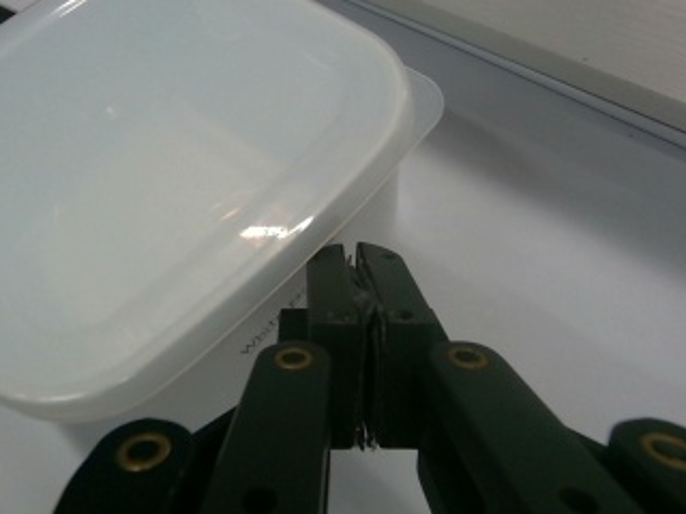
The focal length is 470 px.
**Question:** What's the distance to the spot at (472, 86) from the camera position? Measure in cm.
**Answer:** Approximately 18.5 cm.

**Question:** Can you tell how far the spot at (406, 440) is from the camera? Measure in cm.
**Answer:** 7.8 cm, roughly.

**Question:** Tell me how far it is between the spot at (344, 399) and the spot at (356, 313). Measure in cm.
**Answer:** That's roughly 1.4 cm.

